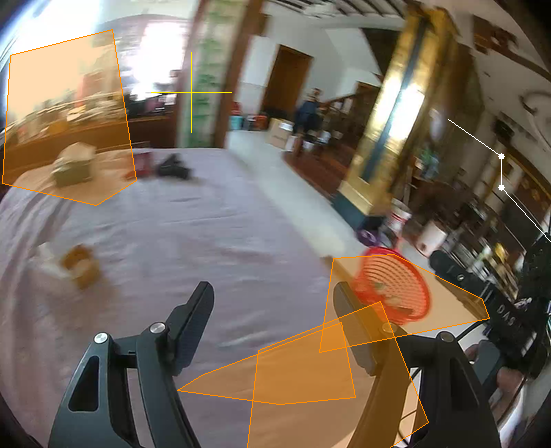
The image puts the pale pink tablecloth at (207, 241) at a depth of 38.8 cm.
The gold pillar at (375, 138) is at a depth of 172.0 cm.
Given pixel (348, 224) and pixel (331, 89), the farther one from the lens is pixel (331, 89).
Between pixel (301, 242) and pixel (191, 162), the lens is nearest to pixel (301, 242).
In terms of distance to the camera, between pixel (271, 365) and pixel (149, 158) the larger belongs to pixel (149, 158).
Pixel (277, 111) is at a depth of 444.2 cm.
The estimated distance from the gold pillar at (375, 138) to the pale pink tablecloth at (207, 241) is 194.0 cm.
